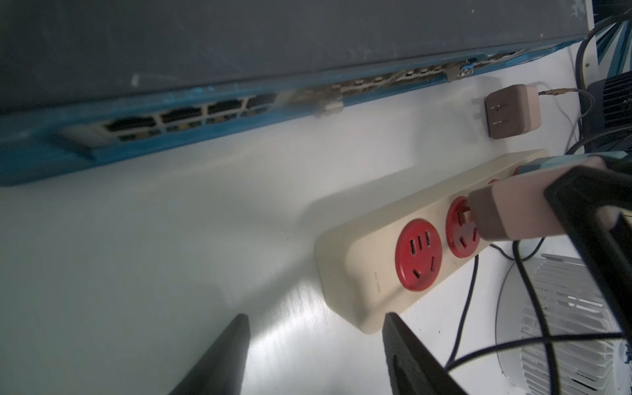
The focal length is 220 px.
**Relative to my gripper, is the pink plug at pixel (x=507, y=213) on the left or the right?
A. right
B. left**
A

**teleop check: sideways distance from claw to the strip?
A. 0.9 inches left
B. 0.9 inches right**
B

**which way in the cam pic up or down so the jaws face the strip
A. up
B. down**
A

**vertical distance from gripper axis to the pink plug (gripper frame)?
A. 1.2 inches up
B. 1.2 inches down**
A

